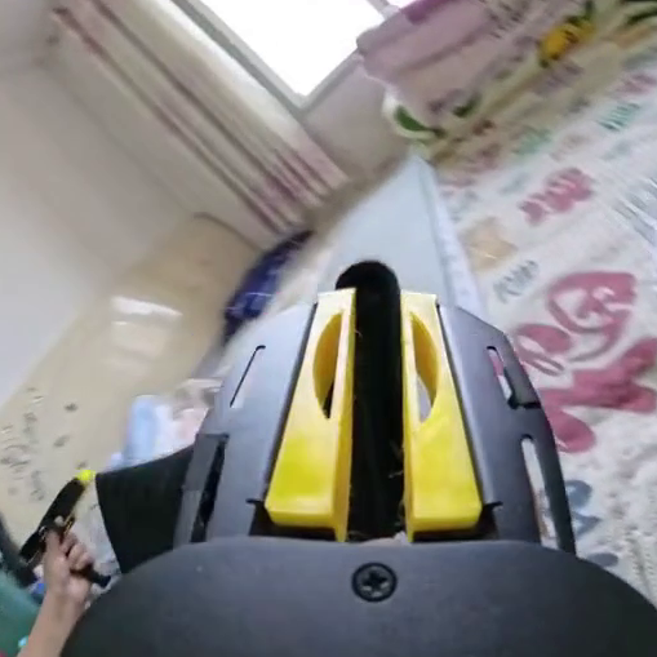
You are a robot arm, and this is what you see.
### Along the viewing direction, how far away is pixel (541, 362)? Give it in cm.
Around 43.8 centimeters.

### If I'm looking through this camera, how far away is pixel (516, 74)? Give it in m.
Around 1.051 meters.

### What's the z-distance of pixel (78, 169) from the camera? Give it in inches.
Around 86.3 inches.

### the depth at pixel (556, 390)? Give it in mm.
Around 394 millimeters.

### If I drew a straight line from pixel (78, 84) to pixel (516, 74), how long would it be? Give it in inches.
Around 121.0 inches.

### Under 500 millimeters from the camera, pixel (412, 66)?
No.

